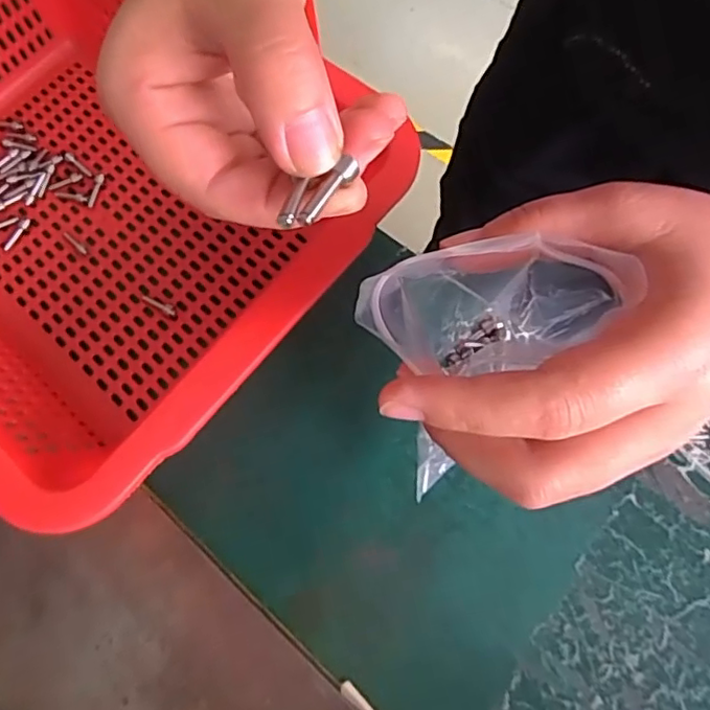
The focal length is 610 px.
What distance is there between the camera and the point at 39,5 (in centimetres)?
33.8

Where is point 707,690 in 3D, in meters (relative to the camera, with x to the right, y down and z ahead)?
(0.145, 0.136, 0.310)

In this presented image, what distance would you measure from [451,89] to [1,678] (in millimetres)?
1219

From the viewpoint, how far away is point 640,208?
0.616 feet

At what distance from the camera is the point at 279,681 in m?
0.28

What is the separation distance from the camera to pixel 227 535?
325 millimetres

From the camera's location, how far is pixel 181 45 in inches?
5.70

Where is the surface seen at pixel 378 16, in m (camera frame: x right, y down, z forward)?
(0.052, -0.741, 1.244)

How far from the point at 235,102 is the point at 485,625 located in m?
0.26

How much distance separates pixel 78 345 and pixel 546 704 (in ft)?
0.91

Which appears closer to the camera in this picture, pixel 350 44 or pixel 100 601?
pixel 100 601

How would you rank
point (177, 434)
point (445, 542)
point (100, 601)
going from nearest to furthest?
point (177, 434) < point (100, 601) < point (445, 542)

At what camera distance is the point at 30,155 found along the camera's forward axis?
1.143ft

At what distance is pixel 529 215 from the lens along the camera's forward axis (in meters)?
0.20

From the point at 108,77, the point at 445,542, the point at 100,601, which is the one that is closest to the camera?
the point at 108,77

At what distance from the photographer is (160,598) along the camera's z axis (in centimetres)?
28.5

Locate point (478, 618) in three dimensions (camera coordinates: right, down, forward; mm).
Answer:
(53, 114, 312)

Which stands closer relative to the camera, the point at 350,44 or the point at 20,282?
the point at 20,282

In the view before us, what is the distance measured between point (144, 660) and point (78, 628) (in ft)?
0.11

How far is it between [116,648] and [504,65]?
0.48 metres

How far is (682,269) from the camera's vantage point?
0.18 metres

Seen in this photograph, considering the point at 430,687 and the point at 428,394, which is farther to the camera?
the point at 430,687

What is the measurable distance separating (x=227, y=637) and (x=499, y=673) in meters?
0.12
